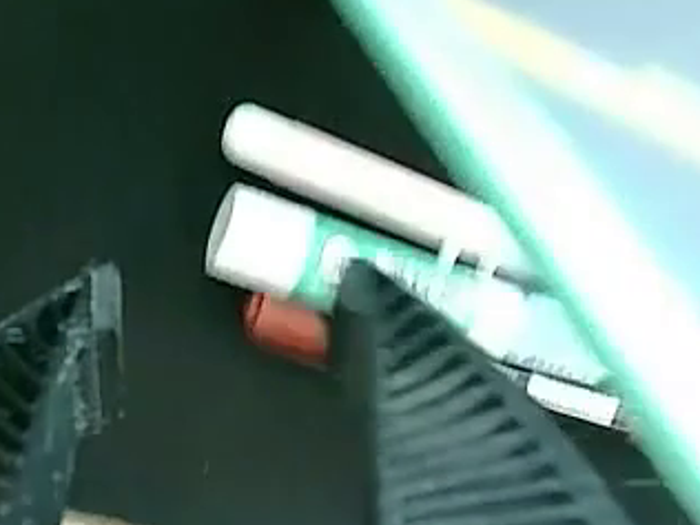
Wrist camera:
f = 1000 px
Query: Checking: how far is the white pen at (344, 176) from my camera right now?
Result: About 26.7 cm from the camera.
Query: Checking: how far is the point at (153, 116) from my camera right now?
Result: About 26.6 cm from the camera.
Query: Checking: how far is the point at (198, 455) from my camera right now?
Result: About 26.7 cm from the camera.
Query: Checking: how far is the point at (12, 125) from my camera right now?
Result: About 26.3 cm from the camera.
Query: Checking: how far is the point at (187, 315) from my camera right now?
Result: About 26.7 cm from the camera.
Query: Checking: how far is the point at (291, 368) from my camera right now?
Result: About 26.9 cm from the camera.
